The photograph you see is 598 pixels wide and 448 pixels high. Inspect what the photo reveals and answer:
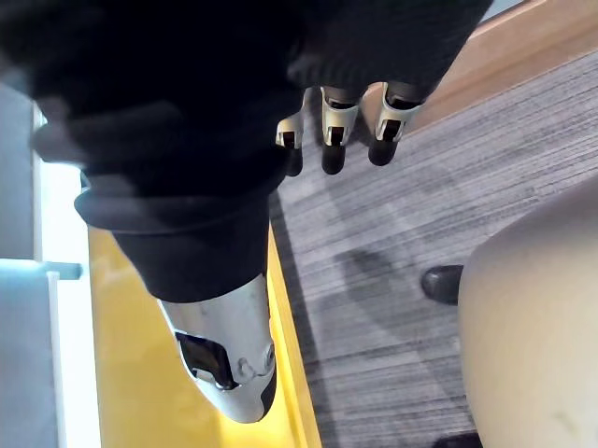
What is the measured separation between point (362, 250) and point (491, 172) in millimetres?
284

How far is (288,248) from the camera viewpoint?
70.0 cm

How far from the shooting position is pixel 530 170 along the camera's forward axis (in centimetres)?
51.0

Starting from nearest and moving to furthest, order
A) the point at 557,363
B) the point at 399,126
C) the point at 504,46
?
the point at 557,363 < the point at 399,126 < the point at 504,46

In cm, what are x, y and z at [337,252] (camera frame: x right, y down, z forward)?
(10.3, 3.9, 64.8)

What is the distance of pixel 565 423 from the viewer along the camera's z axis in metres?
0.099

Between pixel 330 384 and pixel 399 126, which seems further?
pixel 330 384

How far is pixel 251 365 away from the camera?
76 mm

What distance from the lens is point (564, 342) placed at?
0.339 ft

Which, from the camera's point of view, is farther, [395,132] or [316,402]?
[316,402]

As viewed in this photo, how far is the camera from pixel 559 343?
10.5 centimetres

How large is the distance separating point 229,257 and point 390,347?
0.600 metres

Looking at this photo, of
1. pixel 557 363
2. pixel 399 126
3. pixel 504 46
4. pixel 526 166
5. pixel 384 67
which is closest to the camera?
pixel 384 67

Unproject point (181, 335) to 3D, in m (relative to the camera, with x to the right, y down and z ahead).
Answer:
(-0.028, 0.025, 0.072)

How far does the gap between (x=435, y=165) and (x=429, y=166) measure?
0.012m

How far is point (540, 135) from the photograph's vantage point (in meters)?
0.511

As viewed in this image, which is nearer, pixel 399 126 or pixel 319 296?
pixel 399 126

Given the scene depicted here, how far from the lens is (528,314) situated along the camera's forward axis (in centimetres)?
11.6

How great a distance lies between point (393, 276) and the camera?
0.587 meters

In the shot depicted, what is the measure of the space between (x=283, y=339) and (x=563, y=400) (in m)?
0.383

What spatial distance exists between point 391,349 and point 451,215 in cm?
29.3

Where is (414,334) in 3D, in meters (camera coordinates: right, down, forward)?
(0.240, 0.196, 0.561)

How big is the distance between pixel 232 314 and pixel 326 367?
2.034ft
